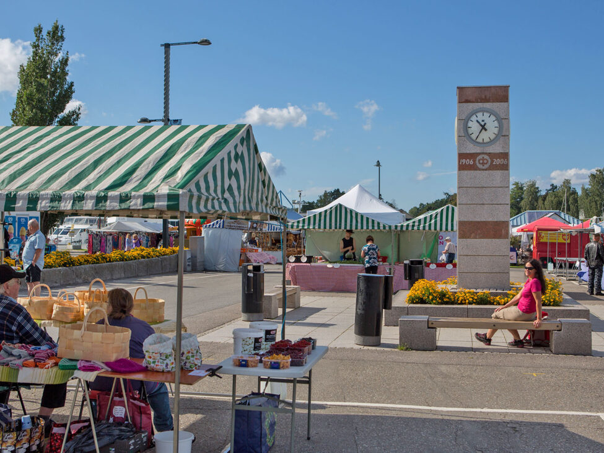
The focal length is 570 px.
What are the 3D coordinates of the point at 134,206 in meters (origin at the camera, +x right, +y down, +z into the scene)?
(-1.30, -0.16, 4.52)

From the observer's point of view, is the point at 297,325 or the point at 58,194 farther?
the point at 297,325

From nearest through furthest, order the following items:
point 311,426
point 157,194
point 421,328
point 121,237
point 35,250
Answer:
1. point 157,194
2. point 311,426
3. point 421,328
4. point 35,250
5. point 121,237

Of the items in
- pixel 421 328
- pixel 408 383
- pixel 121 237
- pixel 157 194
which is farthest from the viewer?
pixel 121 237

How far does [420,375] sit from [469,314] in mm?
3238

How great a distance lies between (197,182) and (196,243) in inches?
886

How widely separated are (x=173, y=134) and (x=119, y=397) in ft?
8.45

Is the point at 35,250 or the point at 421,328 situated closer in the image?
the point at 421,328

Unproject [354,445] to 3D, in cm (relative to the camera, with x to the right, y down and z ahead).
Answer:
(46, 191, 498)

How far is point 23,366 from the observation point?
4442 mm

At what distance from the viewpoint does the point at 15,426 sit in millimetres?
4472

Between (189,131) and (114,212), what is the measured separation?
1.24 meters

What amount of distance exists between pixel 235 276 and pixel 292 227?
5601mm

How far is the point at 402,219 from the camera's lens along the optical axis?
25163 mm

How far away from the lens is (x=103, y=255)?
21.7 meters

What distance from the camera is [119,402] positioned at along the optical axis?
4731mm

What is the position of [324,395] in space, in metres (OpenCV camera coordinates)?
(0.26, 1.92, 6.51)

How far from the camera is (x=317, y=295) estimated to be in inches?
672

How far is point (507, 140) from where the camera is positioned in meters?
11.9

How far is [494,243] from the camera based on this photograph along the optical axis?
38.3 ft

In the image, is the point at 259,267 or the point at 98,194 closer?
the point at 98,194

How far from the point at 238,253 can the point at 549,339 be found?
761 inches

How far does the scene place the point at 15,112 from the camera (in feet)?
84.1
